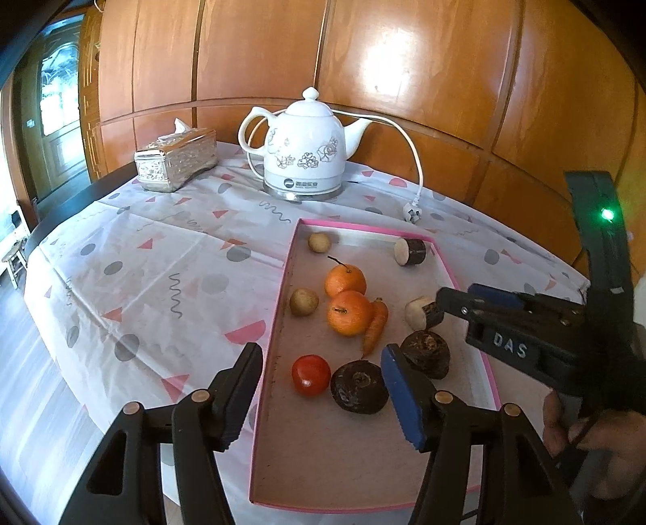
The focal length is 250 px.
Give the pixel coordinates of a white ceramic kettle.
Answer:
[305, 147]

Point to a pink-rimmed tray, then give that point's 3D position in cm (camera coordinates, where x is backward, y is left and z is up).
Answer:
[279, 306], at (-20.4, 3.4, -2.1)

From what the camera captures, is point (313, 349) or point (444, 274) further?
point (444, 274)

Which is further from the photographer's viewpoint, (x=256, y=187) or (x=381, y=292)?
(x=256, y=187)

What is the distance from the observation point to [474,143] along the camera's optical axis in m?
0.374

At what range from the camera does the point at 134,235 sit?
0.979ft

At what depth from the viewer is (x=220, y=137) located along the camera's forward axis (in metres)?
0.565

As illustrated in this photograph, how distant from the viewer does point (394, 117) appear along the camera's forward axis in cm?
41.1

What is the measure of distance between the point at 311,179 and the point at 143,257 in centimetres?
28.1

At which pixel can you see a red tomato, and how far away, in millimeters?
[311,374], 165 millimeters

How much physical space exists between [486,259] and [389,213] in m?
0.189

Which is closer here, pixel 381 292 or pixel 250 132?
pixel 381 292

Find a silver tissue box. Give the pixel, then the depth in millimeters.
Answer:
[175,160], 381 millimeters

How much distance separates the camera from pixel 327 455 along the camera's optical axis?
141 mm

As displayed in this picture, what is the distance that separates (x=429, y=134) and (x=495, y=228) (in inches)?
9.84

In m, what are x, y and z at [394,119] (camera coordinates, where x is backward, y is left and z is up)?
(-0.414, -0.152, 0.332)

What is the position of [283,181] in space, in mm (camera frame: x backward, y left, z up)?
(-388, 62, 166)

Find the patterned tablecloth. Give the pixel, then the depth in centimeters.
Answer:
(161, 282), 23.9 centimeters

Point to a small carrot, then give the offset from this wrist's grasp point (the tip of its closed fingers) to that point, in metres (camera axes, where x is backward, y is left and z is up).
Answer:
[375,325], offset (-0.082, -0.048, -0.004)

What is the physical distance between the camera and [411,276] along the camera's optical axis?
0.288 meters

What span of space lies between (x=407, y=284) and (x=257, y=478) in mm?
246

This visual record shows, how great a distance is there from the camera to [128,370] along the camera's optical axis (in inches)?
6.22

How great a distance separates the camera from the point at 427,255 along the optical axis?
0.315 meters
